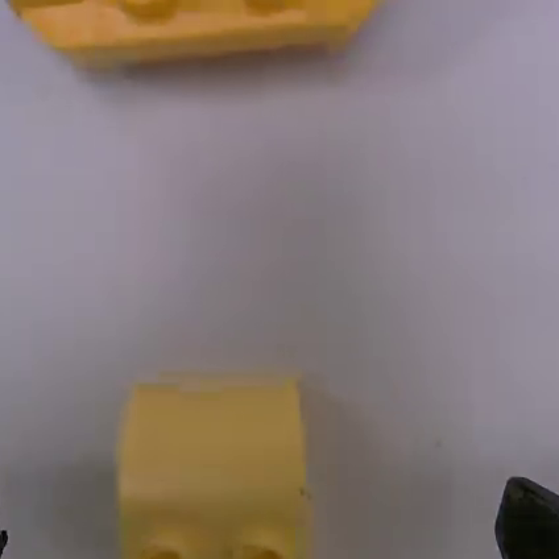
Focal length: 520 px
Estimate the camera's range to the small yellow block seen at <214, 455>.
Around 8.2 cm.
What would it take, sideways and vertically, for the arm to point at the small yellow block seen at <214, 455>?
Translate 0.5 cm to the left and 1.8 cm up.
